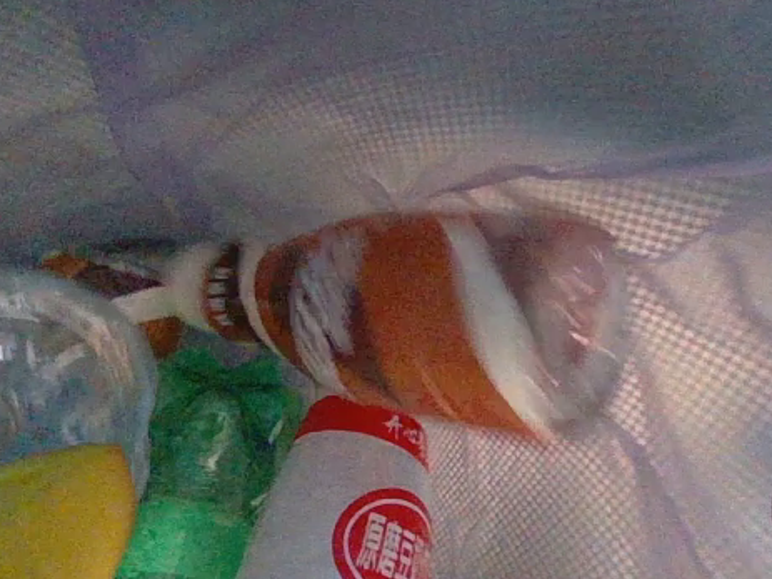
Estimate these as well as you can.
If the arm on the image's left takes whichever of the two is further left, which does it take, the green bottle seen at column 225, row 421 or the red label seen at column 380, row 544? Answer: The green bottle.
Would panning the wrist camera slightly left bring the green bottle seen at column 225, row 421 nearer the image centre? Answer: Yes.
